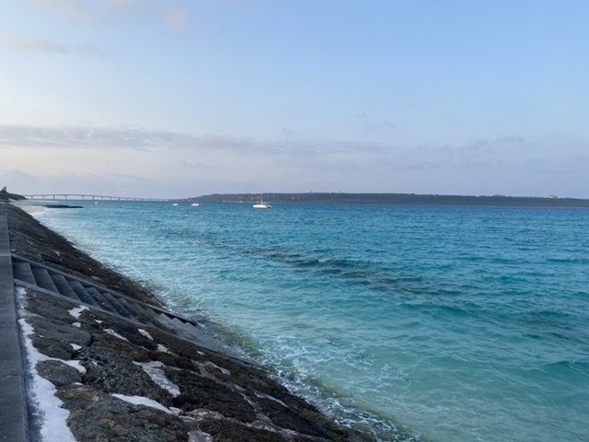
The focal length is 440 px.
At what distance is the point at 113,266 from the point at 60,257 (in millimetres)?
9160

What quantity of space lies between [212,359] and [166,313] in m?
5.36

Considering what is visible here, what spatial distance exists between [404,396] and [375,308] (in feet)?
24.5

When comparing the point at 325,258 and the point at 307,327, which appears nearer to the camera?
the point at 307,327

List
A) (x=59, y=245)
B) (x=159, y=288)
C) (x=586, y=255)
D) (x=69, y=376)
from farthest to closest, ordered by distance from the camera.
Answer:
(x=586, y=255)
(x=59, y=245)
(x=159, y=288)
(x=69, y=376)

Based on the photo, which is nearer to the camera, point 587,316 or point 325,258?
point 587,316

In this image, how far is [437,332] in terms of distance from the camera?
1414 cm

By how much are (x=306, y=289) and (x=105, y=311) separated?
38.5ft

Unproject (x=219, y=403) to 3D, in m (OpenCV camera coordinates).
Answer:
(-1.00, 2.43, 5.89)

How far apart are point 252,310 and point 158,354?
9434mm

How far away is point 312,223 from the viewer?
7969 cm

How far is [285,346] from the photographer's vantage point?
489 inches

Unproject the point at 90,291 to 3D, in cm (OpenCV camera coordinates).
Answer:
(-560, 193, 1215)

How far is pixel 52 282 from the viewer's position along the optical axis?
11.4 m

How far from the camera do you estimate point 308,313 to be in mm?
16203

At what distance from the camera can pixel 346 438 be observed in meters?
7.24

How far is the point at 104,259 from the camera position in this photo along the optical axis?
2956 centimetres

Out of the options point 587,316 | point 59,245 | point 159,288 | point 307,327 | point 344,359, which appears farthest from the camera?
point 59,245

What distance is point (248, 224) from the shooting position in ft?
250

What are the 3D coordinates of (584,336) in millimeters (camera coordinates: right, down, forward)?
(9387, 3734, 14305)

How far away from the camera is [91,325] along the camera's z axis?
7746mm

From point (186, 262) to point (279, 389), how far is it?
21268mm

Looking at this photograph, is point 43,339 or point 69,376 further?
point 43,339
